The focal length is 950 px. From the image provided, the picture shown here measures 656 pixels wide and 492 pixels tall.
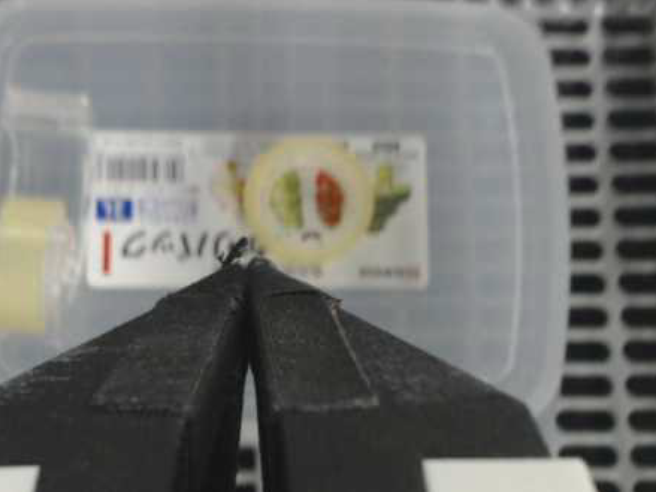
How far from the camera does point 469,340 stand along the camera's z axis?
31.6 cm

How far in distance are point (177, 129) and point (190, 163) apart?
0.51 inches

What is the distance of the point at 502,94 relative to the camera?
331 millimetres

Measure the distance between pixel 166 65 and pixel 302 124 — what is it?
51mm

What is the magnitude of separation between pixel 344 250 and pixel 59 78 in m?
0.113

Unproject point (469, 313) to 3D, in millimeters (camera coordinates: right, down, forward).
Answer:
(47, 22, 317)

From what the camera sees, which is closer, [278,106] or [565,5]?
[278,106]

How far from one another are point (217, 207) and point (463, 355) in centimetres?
9.4

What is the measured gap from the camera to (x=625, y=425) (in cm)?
38.9

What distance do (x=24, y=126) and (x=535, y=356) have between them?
17.8 centimetres

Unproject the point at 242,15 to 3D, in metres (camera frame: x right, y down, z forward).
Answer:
(-0.029, -0.080, 0.328)

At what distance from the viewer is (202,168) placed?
0.316 metres

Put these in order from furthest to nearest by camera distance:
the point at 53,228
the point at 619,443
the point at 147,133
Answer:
the point at 619,443 > the point at 147,133 > the point at 53,228

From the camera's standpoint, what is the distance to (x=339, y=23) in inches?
13.02

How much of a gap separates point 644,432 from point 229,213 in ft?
0.654

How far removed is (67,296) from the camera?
0.978 ft

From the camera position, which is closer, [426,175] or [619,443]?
[426,175]

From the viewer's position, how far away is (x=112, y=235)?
0.310m

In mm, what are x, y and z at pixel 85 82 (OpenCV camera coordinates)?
(-82, -55, 319)

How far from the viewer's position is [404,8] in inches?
13.12

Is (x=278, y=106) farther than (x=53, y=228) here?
Yes

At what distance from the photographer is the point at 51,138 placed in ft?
0.937

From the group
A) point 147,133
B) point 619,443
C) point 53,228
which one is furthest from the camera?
point 619,443
